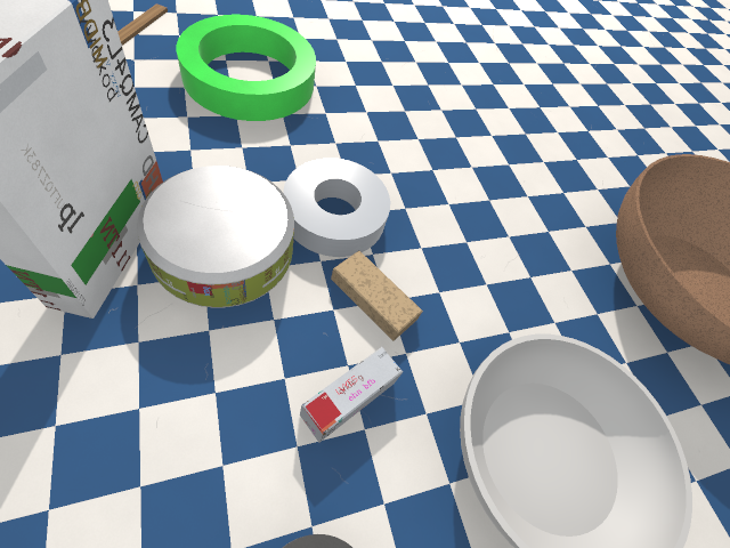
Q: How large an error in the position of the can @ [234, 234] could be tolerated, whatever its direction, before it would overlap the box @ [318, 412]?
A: 6.9 cm
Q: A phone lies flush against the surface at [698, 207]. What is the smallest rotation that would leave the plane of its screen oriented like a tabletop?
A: 50°
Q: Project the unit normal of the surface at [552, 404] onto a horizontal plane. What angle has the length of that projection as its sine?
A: 0°
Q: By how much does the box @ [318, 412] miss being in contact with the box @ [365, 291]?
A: 1.7 cm
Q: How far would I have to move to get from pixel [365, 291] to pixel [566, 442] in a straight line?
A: 14.0 cm
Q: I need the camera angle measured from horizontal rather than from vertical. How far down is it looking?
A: 56°
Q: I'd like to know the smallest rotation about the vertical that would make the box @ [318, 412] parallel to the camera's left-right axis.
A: 39°
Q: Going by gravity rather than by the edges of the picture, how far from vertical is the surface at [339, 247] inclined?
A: 0°
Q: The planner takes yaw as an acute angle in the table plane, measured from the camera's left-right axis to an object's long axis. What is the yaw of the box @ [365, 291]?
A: 45°
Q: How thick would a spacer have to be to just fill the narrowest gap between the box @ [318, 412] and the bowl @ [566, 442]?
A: 3.4 cm
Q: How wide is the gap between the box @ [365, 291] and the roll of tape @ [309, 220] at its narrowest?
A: 0.5 cm
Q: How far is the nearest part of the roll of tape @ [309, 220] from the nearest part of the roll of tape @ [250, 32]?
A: 6.9 cm
